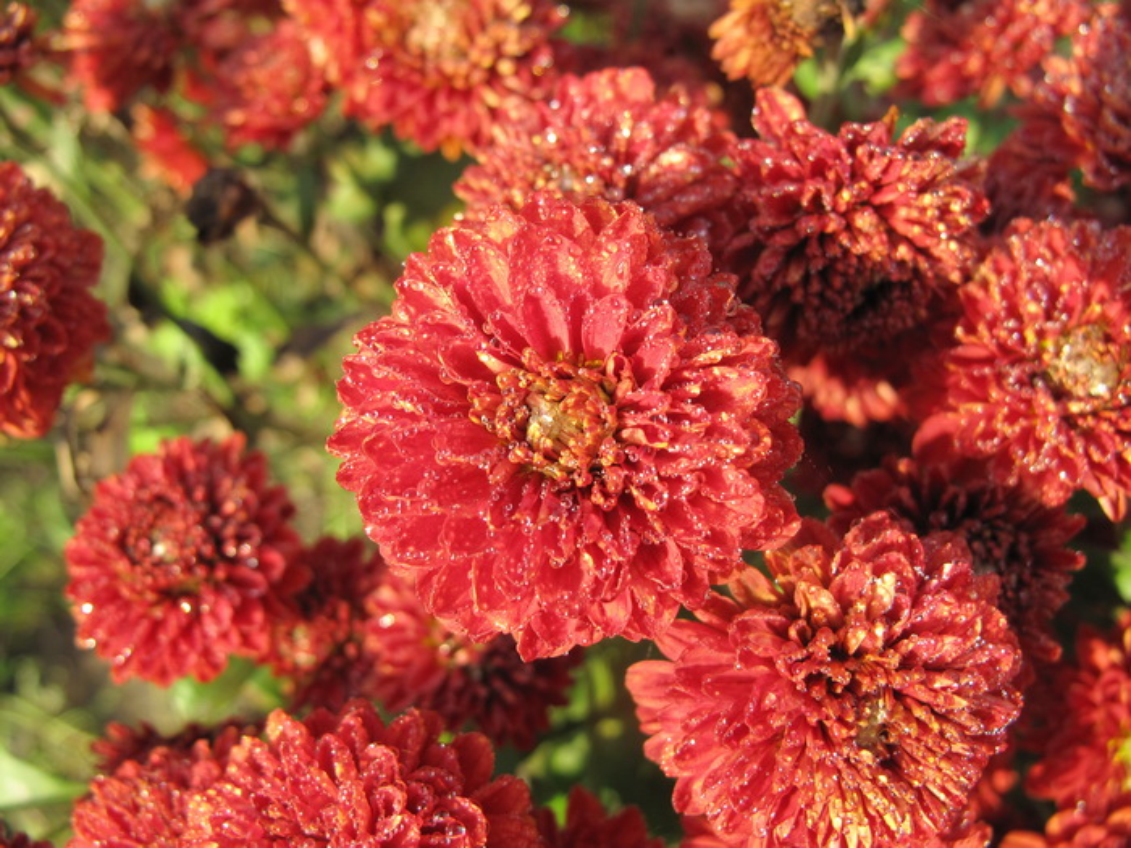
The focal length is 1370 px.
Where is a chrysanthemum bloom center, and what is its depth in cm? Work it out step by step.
Position in the image: (556, 420)
Edges: (496, 380), (619, 461)
Size in the image = sqrt((619 - 496)^2 + (461 - 380)^2) = 147 px
Actual size: about 1.8 cm
Depth = focal length * actual size / size in the image = 1370 * 1.8 / 147 = 16.8 cm
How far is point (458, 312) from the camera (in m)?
0.17
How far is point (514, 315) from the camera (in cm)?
16.6
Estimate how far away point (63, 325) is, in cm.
22.3
